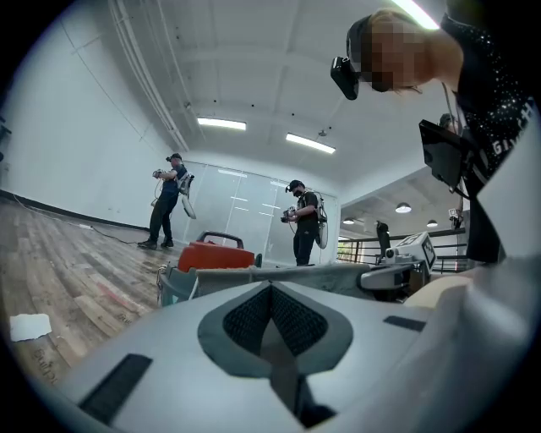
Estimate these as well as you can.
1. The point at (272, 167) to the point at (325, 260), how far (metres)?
Roughly 3.325 m.
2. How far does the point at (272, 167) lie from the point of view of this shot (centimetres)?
About 382.6 cm from the camera.
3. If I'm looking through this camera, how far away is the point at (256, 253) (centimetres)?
Estimated at 331.9 cm.
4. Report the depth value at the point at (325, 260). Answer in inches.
The depth is 140.3 in.
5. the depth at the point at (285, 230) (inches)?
Its depth is about 139.0 in.
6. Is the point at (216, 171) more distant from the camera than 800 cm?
no
